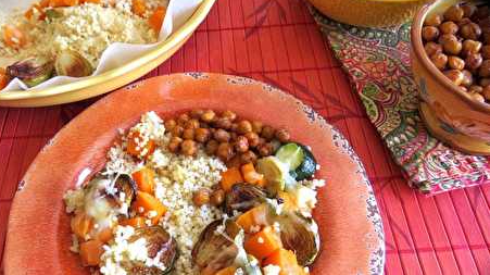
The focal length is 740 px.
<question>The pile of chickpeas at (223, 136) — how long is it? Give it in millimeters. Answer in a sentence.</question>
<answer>Measured along its longest side, the pile of chickpeas at (223, 136) is about 84 millimeters.</answer>
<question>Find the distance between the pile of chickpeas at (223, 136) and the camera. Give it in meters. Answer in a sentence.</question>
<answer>From the lens, the pile of chickpeas at (223, 136) is about 0.518 meters away.</answer>
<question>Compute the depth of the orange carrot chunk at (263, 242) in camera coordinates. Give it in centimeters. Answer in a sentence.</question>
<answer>The orange carrot chunk at (263, 242) is at a depth of 45.2 centimeters.</answer>
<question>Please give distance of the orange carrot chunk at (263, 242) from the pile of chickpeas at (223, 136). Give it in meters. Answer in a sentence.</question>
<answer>The orange carrot chunk at (263, 242) and the pile of chickpeas at (223, 136) sit about 0.095 meters from each other.</answer>
